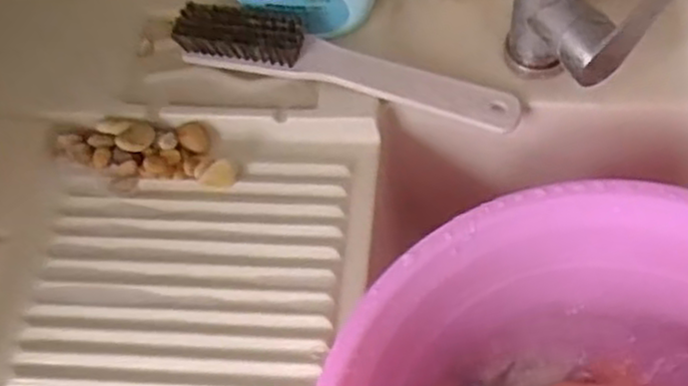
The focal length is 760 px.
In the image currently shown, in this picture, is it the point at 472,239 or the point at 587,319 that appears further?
the point at 587,319

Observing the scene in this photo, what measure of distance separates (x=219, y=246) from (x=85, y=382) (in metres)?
0.119

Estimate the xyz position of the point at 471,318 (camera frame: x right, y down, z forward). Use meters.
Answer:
(0.091, 0.090, 0.536)

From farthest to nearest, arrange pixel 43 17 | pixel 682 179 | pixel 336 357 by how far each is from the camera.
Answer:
pixel 43 17, pixel 682 179, pixel 336 357

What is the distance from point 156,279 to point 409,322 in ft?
0.574

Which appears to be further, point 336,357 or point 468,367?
point 468,367

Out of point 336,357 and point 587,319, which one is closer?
point 336,357

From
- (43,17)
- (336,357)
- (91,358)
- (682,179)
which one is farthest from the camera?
(43,17)

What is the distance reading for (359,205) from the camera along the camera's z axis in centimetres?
52.7

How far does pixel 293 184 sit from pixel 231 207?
46mm

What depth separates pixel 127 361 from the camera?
1.654 feet

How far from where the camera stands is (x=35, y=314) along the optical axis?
0.508m

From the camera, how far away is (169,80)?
1.896ft

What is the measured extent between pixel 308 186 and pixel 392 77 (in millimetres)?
98

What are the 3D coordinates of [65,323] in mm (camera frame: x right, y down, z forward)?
(-179, 85, 508)

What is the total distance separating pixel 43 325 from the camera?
50.5cm

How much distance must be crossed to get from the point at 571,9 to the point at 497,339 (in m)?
0.233

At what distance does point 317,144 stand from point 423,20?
0.136m

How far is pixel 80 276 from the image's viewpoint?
520 millimetres

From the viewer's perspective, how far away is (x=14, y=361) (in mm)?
492

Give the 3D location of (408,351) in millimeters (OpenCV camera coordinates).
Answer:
(41, 100, 478)

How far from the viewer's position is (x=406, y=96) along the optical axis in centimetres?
54.2

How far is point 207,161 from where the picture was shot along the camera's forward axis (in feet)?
1.807
